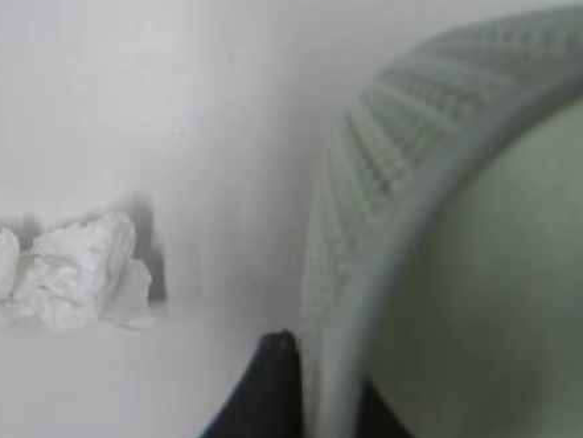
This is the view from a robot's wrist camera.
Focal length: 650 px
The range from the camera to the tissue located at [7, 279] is 22 centimeters.
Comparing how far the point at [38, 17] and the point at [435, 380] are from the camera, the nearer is the point at [435, 380].
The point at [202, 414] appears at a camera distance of 26 centimeters.
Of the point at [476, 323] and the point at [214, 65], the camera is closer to the point at [476, 323].
